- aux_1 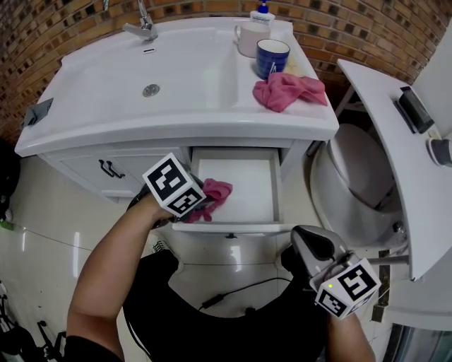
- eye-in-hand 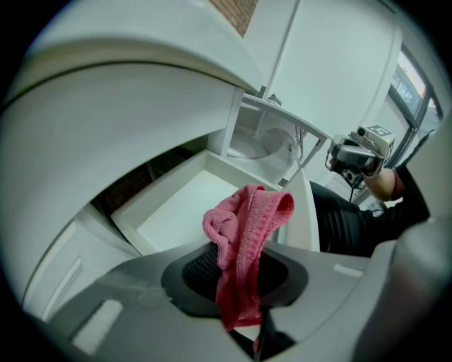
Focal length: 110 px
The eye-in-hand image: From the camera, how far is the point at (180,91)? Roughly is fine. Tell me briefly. About 84 mm from the camera.
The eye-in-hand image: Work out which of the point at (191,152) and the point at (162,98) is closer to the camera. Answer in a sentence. It's the point at (162,98).
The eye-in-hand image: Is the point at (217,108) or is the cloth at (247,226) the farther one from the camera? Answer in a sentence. The point at (217,108) is more distant.
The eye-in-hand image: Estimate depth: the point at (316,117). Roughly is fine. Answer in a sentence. That's 698 mm.
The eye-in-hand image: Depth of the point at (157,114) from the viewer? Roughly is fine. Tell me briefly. About 80 mm from the camera.
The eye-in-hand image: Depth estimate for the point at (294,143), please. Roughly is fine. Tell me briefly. Roughly 606 mm from the viewpoint.
